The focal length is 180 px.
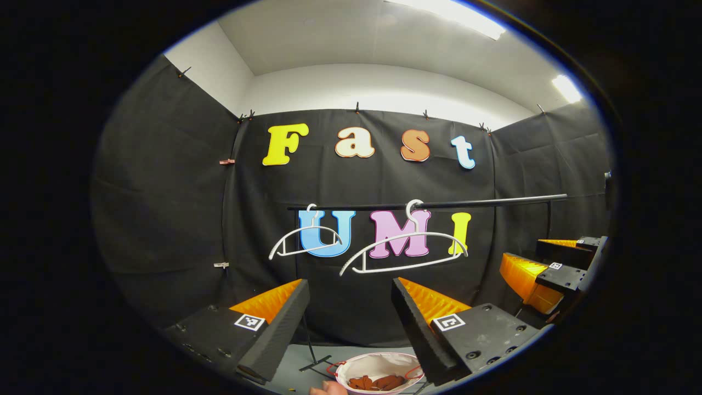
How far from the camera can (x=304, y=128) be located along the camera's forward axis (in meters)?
1.053

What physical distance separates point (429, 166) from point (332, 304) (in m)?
1.154

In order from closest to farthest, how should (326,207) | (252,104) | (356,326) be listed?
1. (326,207)
2. (356,326)
3. (252,104)

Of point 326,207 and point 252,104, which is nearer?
point 326,207

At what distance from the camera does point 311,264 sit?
926 mm

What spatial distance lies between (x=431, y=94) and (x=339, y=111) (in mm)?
876

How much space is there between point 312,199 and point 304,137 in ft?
1.529

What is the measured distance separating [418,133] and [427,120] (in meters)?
0.164

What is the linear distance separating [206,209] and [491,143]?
2116 millimetres

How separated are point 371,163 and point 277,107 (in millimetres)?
977

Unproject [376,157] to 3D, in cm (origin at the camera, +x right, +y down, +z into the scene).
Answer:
(15.9, -30.2, 103.3)

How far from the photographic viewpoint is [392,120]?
107.3cm

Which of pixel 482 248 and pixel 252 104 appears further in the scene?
pixel 252 104

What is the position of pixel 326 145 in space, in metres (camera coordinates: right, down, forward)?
(-0.150, -0.396, 1.043)

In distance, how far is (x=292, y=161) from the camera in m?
1.021

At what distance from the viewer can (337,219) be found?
38.39 inches

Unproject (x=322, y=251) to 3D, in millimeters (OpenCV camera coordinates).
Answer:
(-159, 326, 942)

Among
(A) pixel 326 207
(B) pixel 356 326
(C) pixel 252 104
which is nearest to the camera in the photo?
(A) pixel 326 207

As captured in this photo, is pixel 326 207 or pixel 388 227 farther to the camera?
pixel 388 227

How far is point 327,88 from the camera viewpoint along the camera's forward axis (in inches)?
47.44

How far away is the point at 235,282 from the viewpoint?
0.839m

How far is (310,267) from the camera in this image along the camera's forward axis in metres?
0.923

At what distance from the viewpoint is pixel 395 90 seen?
1.187 meters
